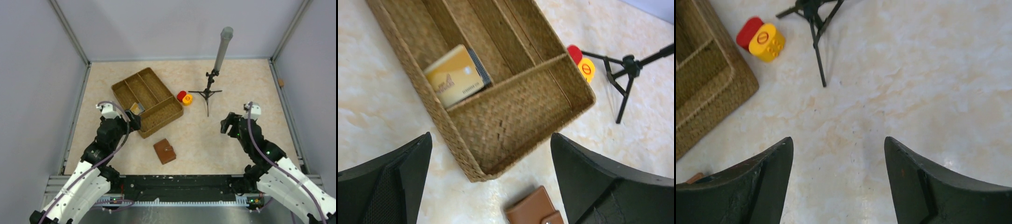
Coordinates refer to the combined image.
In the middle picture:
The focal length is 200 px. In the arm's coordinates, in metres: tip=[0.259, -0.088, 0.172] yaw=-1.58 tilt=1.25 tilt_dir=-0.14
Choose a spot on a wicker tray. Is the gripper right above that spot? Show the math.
Wicker tray: at (509, 126)
Spot straight below the gripper: (449, 161)
Error right in the image ~ 0.095 m
Error up in the image ~ 0.060 m
Image right, in the arm's axes = (cos(yaw), sin(yaw)) = (cos(-1.58), sin(-1.58)) = (-0.009, -1.000)
Image up, in the arm's axes = (-sin(yaw), cos(yaw)) = (1.000, -0.009)
Move = error right * image right + error up * image up = 0.095 * (-0.009, -1.000) + 0.060 * (1.000, -0.009) = (0.059, -0.096) m
Goal = tip + move = (0.259, -0.088) + (0.059, -0.096) = (0.318, -0.184) m
Length of the move = sqrt(0.059**2 + (-0.096)**2) = 0.113 m
Lined up (within 0.02 m)? 0.113 >= 0.02, so no
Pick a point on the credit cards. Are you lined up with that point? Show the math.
Credit cards: at (454, 81)
Spot straight below the gripper: (449, 161)
Error right in the image ~ -0.013 m (as if seen from straight overhead; perspective puts the point's pixel right of the landing spot)
Error up in the image ~ 0.092 m
Image right, in the arm's axes = (cos(yaw), sin(yaw)) = (cos(-1.58), sin(-1.58)) = (-0.009, -1.000)
Image up, in the arm's axes = (-sin(yaw), cos(yaw)) = (1.000, -0.009)
Move = error right * image right + error up * image up = -0.013 * (-0.009, -1.000) + 0.092 * (1.000, -0.009) = (0.092, 0.012) m
Goal = tip + move = (0.259, -0.088) + (0.092, 0.012) = (0.351, -0.076) m
Length of the move = sqrt(0.092**2 + 0.012**2) = 0.093 m
Lined up (within 0.02 m)? 0.093 >= 0.02, so no
